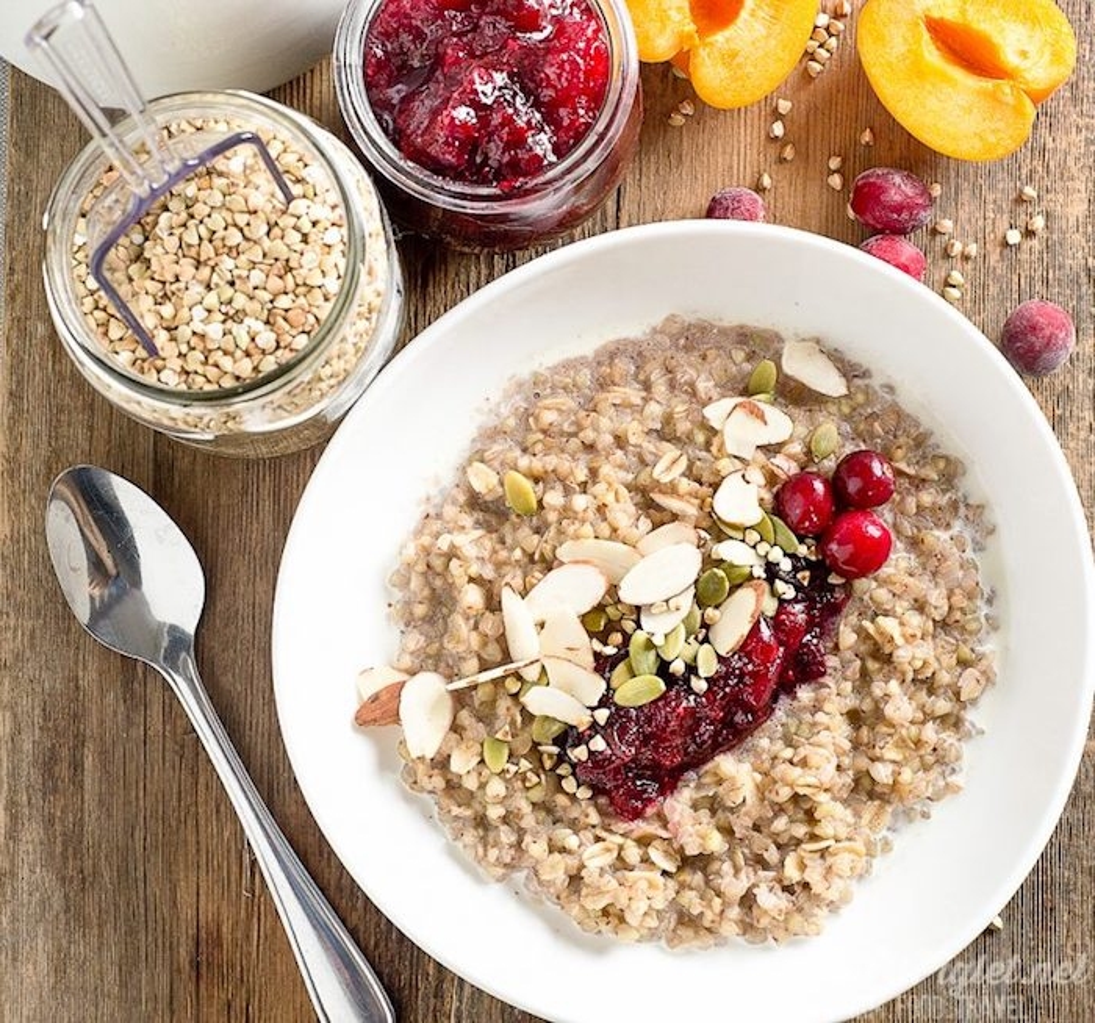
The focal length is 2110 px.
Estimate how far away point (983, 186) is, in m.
0.540
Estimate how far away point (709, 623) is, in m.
0.504
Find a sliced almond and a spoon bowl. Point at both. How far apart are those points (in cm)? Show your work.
Sliced almond: at (520, 632), depth: about 50.1 cm
Spoon bowl: at (122, 563), depth: about 52.8 cm
Difference across the image: about 10.1 cm
Depth difference = 52.8 - 50.1 = 2.7 cm
Total distance = sqrt(difference across the image^2 + depth difference^2) = sqrt(10.1^2 + 2.7^2) = 10.5 cm
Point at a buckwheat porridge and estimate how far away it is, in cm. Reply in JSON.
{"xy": [690, 637], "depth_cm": 50.3}
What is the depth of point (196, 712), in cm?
52.7
